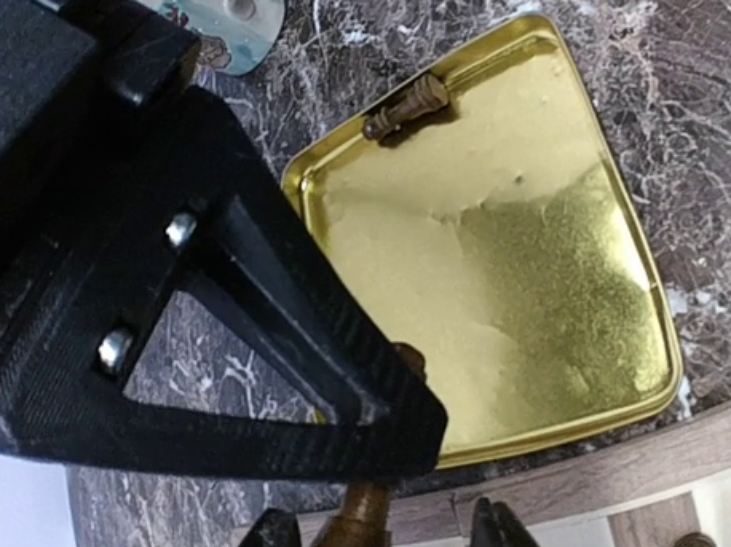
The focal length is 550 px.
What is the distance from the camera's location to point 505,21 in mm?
222

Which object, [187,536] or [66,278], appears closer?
[66,278]

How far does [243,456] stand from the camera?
0.08 meters

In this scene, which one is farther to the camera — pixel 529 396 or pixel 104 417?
pixel 529 396

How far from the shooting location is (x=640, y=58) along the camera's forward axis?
193 mm

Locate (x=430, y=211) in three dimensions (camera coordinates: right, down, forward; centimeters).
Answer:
(3.0, -2.9, 25.3)

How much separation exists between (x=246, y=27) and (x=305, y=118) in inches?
3.23

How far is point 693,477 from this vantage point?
0.14 metres

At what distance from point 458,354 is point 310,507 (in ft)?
0.42

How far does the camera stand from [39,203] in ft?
0.22

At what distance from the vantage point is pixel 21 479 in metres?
0.51

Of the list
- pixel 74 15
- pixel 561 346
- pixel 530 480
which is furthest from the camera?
pixel 561 346

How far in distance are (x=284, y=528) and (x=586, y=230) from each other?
0.16 metres

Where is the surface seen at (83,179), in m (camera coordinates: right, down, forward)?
(-0.042, -0.014, 0.073)

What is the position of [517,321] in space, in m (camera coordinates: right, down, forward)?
(0.062, 0.020, 0.216)

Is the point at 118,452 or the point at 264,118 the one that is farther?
the point at 264,118

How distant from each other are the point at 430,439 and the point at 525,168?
153mm

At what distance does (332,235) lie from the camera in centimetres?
29.2

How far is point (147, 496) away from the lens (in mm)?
400

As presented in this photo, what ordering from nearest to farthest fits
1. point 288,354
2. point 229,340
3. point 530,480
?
1. point 288,354
2. point 530,480
3. point 229,340

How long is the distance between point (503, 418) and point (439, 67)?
162 millimetres

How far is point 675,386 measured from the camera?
15.8 centimetres

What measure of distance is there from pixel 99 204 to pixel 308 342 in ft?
0.15
